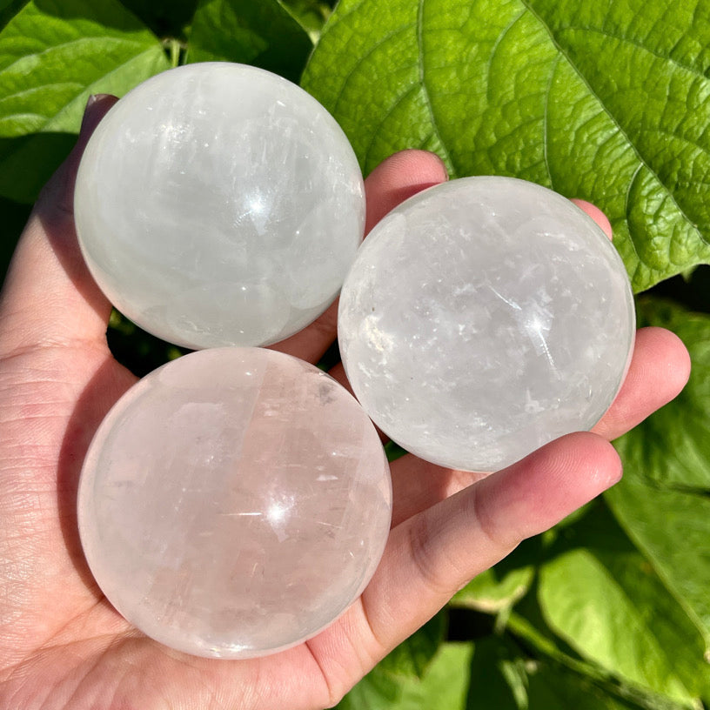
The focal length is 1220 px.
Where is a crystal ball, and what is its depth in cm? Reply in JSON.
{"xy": [235, 501], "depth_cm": 21.1}
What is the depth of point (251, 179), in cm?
22.4
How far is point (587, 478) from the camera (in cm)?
21.2
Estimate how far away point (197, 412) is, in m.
0.218
